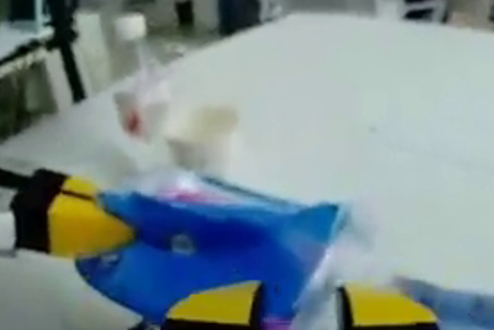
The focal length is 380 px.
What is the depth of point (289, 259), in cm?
14.2
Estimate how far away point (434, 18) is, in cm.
204.7
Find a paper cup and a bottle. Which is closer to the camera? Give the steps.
Paper cup: at (213, 141), depth: about 30.2 cm
Bottle: at (141, 97), depth: about 33.6 cm
Comparison: 30.2 < 33.6
Closer to the camera: paper cup
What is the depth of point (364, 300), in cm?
9.9
